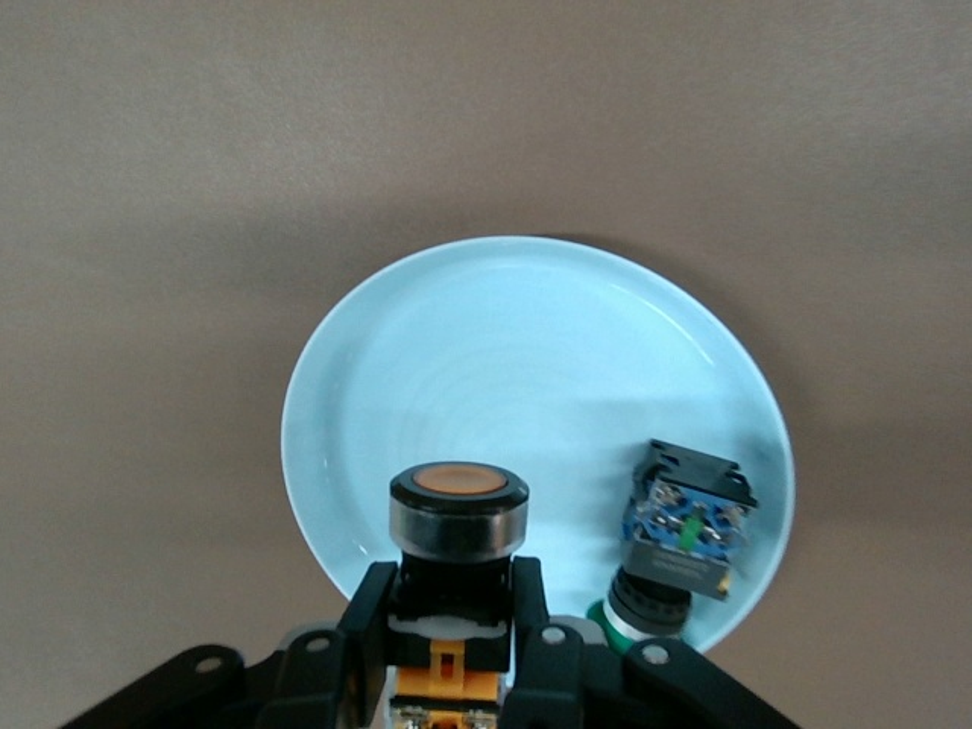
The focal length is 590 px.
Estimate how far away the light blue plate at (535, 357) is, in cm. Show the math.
True size ~ 17.7 cm
Edge pixels: (288, 392), (792, 470)
Size in the image = sqrt((792 - 288)**2 + (470 - 392)**2) = 510 px
Depth = focal length * true size / size in the image = 590 * 17.7 / 510 = 20.5 cm
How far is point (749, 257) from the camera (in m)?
0.187
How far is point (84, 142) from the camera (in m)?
0.221
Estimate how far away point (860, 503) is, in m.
0.207
